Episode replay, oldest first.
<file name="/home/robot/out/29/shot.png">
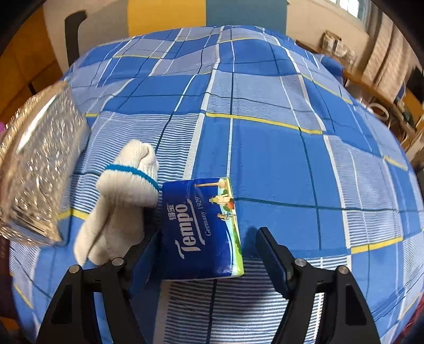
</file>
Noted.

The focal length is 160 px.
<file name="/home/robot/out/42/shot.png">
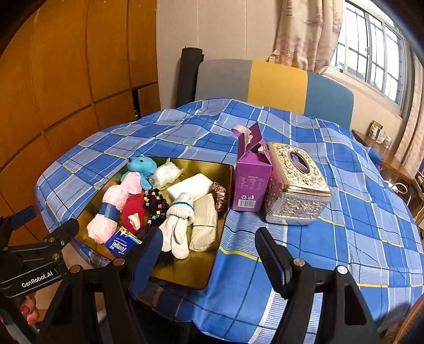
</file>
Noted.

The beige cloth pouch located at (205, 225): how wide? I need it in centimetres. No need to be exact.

around 4 cm

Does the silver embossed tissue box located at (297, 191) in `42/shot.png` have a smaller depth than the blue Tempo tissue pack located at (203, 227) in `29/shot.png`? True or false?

false

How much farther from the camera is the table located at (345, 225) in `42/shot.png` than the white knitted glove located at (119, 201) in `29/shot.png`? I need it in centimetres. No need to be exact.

19 cm

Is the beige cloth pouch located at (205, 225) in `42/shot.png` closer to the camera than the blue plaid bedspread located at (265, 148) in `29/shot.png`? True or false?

false

